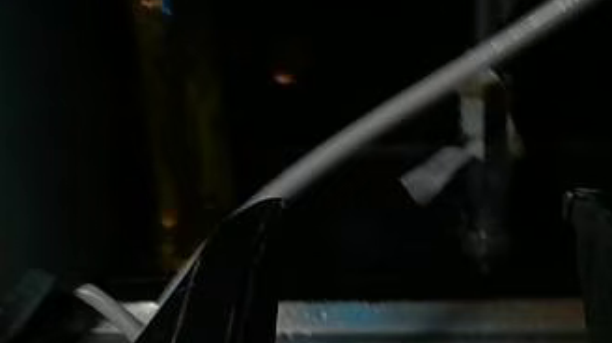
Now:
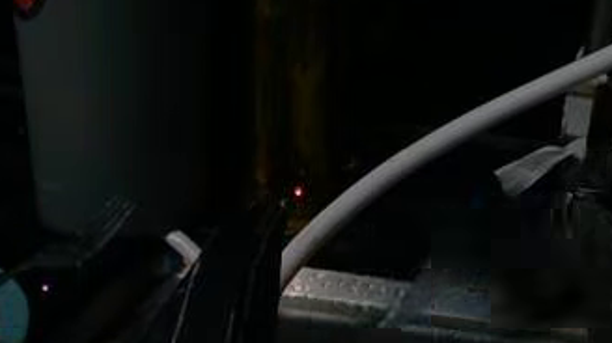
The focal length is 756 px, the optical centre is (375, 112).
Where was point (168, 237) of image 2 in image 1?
[78, 291]
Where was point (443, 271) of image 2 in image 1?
[357, 286]
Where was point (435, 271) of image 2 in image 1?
[351, 287]
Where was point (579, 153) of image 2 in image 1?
[479, 153]
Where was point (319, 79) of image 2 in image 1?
[216, 111]
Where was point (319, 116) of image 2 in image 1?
[221, 148]
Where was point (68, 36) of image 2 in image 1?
out of view
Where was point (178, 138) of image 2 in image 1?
[77, 190]
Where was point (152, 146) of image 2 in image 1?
[49, 202]
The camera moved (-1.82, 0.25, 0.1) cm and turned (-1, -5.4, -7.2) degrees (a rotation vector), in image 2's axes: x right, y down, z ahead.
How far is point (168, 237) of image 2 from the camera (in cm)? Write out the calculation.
Same point in image 1: (78, 291)
Lens distortion: small
Without the rotation = (78, 291) rotated by (1, 5.4, 7.2) degrees = (140, 239)
Disparity in x = 140 - 168 = -28 px
Pixels from centre = 140 - 375 = -235 px
Depth = (focal length × move right - pixels from centre × move ahead) / disparity = (756 × (-1.82) - (-235) × 0.1) / (-28) = (-1375.92 - (-23.5)) / (-28) = -1352.42 / (-28) = 48.3 cm
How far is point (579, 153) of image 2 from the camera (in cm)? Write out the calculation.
Same point in image 1: (479, 153)
Lens distortion: small
Without the rotation = (479, 153) rotated by (1, 5.4, 7.2) degrees = (547, 158)
Disparity in x = 547 - 579 = -32 px
Pixels from centre = 547 - 375 = 172 px
Depth = (focal length × move right - pixels from centre × move ahead) / disparity = (756 × (-1.82) - 172 × 0.1) / (-32) = (-1375.92 - 17.2) / (-32) = -1393.12 / (-32) = 43.5 cm
